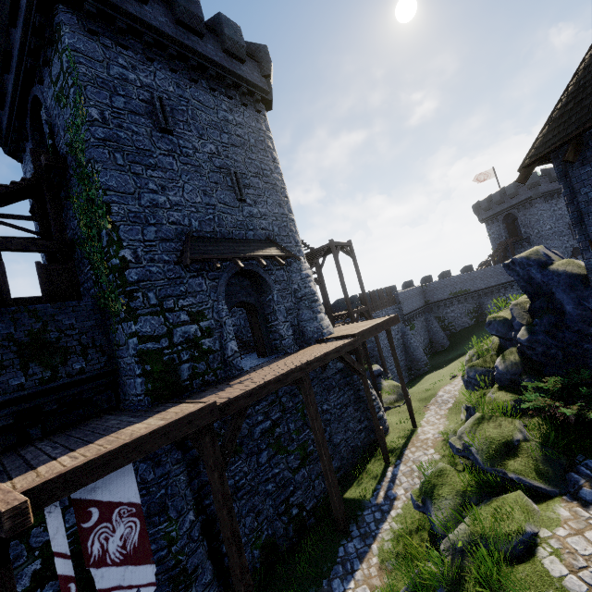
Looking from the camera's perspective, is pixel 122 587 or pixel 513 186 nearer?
pixel 122 587

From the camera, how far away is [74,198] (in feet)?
34.1

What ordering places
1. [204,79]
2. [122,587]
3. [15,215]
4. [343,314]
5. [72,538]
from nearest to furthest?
[122,587] → [72,538] → [15,215] → [204,79] → [343,314]

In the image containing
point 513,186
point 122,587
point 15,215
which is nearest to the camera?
point 122,587

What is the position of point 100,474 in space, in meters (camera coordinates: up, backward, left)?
(-3.28, -5.43, 3.59)

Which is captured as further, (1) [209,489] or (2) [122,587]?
(1) [209,489]

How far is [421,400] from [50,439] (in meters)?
20.0

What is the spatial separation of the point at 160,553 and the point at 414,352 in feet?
95.7

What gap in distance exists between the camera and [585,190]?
8398 millimetres

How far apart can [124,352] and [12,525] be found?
6.20 m

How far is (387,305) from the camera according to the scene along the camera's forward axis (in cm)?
3123

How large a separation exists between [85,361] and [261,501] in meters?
7.55

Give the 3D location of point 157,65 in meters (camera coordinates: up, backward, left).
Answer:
(9.60, -12.31, 5.75)

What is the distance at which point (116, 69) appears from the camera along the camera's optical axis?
1088cm

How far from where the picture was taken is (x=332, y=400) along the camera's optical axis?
14391 millimetres

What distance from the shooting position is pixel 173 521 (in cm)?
777

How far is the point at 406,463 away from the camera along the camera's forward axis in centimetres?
1252

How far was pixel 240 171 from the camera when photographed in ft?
47.4

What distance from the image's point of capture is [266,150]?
53.9 ft

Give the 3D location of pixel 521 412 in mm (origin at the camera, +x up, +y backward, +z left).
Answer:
(-3591, -9156, -6967)

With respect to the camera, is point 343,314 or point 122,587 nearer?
point 122,587

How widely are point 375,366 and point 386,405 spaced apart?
120 inches

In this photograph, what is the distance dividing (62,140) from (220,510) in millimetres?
13692
